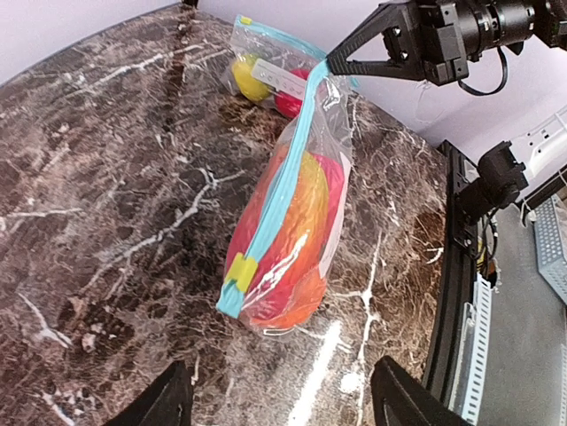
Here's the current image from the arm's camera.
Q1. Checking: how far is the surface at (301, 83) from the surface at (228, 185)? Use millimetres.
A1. ~172 millimetres.

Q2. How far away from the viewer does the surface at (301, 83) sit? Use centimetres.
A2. ~38.4 centimetres.

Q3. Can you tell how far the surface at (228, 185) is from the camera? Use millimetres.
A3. ~346 millimetres.

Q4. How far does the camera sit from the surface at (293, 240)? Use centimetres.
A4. ~19.4 centimetres.

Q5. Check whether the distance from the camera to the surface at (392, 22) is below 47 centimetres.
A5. Yes.

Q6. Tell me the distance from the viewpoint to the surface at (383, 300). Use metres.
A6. ~0.335 metres.

